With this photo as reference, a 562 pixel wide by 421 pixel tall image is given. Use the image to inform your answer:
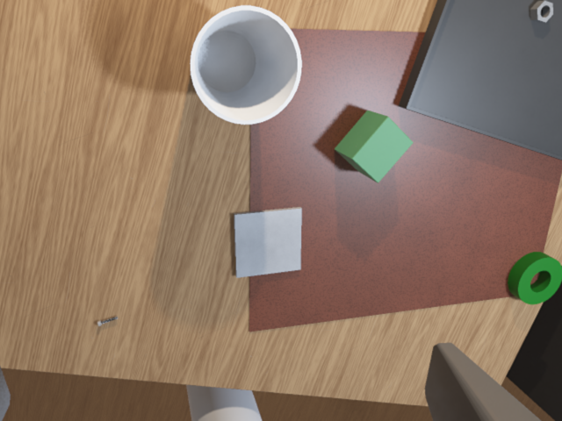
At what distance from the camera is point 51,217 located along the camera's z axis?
45.3cm

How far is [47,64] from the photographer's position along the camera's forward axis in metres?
0.410

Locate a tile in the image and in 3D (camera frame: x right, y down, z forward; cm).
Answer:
(267, 241), at (-1.5, 3.4, 52.0)

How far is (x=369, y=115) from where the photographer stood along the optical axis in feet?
1.633

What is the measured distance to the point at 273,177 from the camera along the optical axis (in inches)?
19.81

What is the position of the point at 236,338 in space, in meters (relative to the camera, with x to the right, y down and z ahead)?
(-0.052, 0.149, 0.558)

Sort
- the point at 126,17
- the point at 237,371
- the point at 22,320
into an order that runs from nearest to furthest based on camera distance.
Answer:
the point at 126,17 < the point at 22,320 < the point at 237,371

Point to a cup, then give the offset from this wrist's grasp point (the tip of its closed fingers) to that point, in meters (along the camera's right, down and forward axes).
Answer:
[246,65], offset (-0.019, -0.173, 0.347)

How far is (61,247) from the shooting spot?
466mm

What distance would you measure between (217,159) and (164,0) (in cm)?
15.2

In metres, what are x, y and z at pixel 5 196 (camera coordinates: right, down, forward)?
(-0.254, -0.013, 0.436)

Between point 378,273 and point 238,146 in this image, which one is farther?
point 378,273

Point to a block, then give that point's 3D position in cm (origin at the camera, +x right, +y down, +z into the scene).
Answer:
(374, 145), at (9.2, -6.4, 47.3)

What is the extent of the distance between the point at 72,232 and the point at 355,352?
0.371 metres

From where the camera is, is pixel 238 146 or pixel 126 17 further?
pixel 238 146

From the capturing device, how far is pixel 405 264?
1.935 feet

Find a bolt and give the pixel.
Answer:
(105, 321)

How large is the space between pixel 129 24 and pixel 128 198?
161 millimetres

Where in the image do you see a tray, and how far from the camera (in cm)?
(523,69), 54.2 cm

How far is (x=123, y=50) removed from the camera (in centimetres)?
42.4

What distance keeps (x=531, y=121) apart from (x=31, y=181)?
21.49 inches

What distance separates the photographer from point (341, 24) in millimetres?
472

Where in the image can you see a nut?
(545,11)
